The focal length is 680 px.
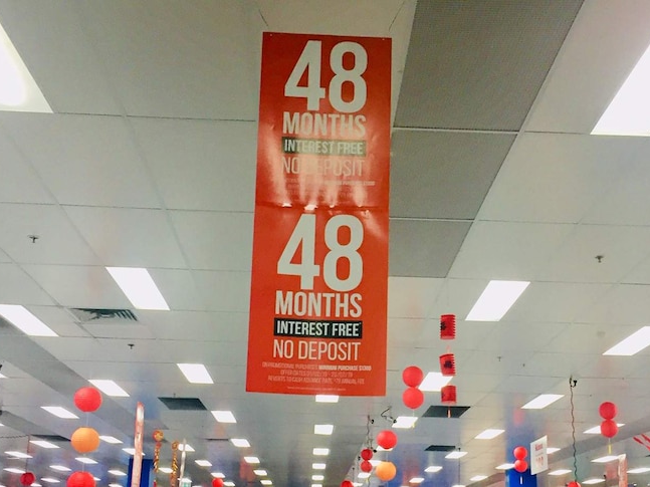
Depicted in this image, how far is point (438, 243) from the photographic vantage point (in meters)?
5.13

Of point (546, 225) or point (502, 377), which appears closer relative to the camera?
point (546, 225)

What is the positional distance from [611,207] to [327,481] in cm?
2018

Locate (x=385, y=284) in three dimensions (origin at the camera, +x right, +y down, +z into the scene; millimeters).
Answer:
(248, 169, 2804)

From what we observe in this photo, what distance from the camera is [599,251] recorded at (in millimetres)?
5148

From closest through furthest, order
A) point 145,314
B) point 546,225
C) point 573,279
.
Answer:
point 546,225
point 573,279
point 145,314

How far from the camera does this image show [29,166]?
4.25m

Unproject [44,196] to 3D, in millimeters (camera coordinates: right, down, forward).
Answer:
(-1873, -316, 4619)

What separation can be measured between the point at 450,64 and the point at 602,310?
159 inches

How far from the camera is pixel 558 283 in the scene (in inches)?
228

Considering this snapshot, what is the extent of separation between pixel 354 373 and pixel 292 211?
70 centimetres

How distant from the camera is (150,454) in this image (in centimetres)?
1597

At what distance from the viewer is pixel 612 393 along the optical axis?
9.49 meters

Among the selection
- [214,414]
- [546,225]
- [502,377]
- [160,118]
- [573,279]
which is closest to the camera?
[160,118]

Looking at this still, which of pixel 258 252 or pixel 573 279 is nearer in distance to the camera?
pixel 258 252

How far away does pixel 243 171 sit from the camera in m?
4.20

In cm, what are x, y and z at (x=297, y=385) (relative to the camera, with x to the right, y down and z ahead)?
(-11, 56, 272)

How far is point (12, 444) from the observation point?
15.6 m

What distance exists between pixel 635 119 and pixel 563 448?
12483 mm

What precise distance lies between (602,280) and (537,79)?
296 centimetres

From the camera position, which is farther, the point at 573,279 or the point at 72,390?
the point at 72,390

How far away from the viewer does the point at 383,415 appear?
11.2m

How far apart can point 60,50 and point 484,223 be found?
2936 millimetres
